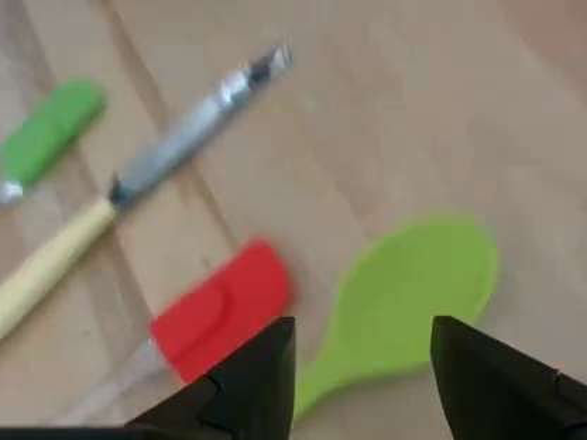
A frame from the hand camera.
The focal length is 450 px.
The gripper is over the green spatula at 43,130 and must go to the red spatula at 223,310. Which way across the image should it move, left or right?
right
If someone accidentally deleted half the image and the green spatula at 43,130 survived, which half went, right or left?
right
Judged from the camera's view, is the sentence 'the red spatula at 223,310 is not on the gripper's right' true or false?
true
